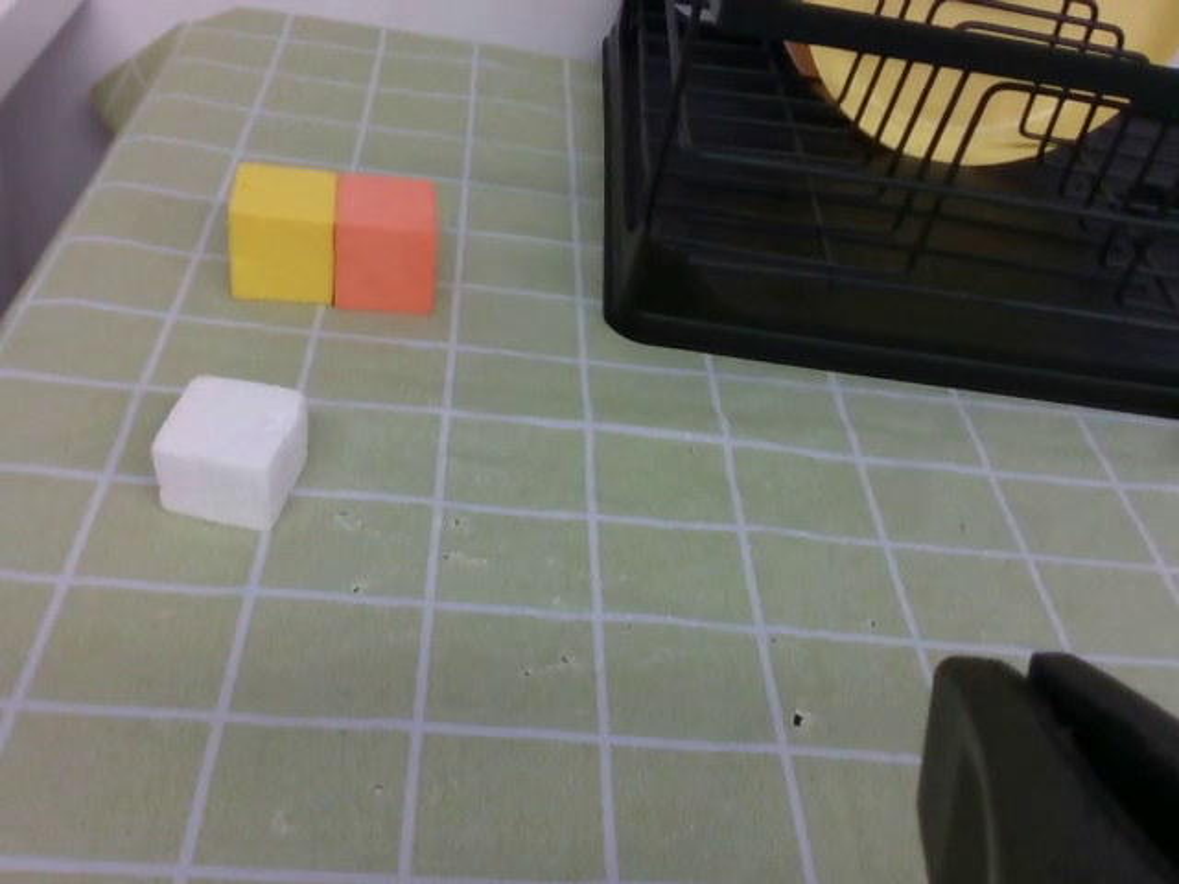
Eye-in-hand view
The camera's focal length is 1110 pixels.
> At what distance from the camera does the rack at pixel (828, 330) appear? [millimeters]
I'd estimate 425 millimeters.
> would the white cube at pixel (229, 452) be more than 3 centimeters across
yes
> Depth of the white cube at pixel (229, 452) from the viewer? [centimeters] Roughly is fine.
Approximately 32 centimeters.
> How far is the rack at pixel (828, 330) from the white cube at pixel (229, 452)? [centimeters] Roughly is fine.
Around 23 centimeters, point to point.
